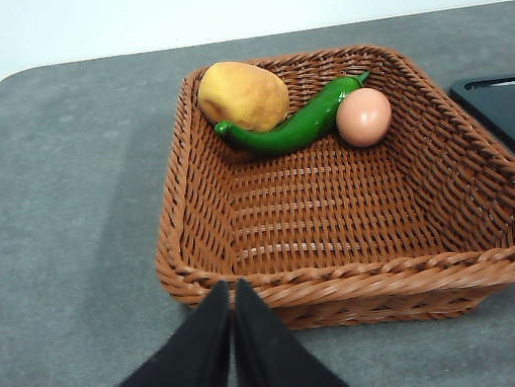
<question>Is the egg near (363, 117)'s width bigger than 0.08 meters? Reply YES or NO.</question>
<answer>NO</answer>
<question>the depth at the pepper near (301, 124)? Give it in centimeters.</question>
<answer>37.7 centimeters</answer>
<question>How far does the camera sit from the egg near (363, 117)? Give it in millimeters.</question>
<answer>356 millimeters</answer>
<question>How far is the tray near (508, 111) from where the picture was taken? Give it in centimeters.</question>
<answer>41.7 centimeters</answer>
